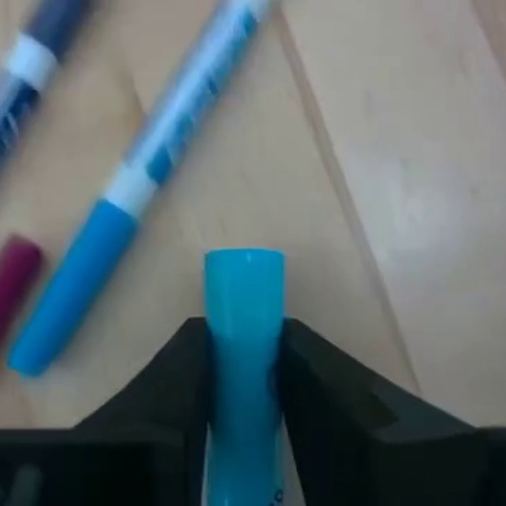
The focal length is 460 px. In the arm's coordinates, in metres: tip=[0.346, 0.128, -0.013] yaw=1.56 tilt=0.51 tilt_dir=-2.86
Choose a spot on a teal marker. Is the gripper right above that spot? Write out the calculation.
Teal marker: at (243, 304)
Going straight down, the gripper lands at: (243, 332)
Offset right in the image ≈ 0.001 m
Offset up in the image ≈ 0.006 m
Image right, in the arm's axes = (cos(yaw), sin(yaw)) = (cos(1.56), sin(1.56)) = (0.011, 1.000)
Image up, in the arm's axes = (-sin(yaw), cos(yaw)) = (-1.000, 0.011)
Move = offset right × image right + offset up × image up = 0.001 × (0.011, 1.000) + 0.006 × (-1.000, 0.011) = (-0.006, 0.001) m
Target = tip + move = (0.346, 0.128) + (-0.006, 0.001) = (0.340, 0.129) m
Distance to move = √((-0.006)² + 0.001²) = 0.006 m
Lined up (within 0.02 m)? 0.006 < 0.02, so yes
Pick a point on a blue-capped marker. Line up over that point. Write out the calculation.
Blue-capped marker: at (79, 304)
Going straight down, the gripper lands at: (243, 332)
Offset right in the image ≈ -0.039 m
Offset up in the image ≈ 0.007 m
Image right, in the arm's axes = (cos(yaw), sin(yaw)) = (cos(1.56), sin(1.56)) = (0.011, 1.000)
Image up, in the arm's axes = (-sin(yaw), cos(yaw)) = (-1.000, 0.011)
Move = offset right × image right + offset up × image up = -0.039 × (0.011, 1.000) + 0.007 × (-1.000, 0.011) = (-0.007, -0.039) m
Target = tip + move = (0.346, 0.128) + (-0.007, -0.039) = (0.339, 0.089) m
Distance to move = √((-0.007)² + (-0.039)²) = 0.040 m
Lined up to begin with (within 0.02 m)? 0.040 ≥ 0.02, so no
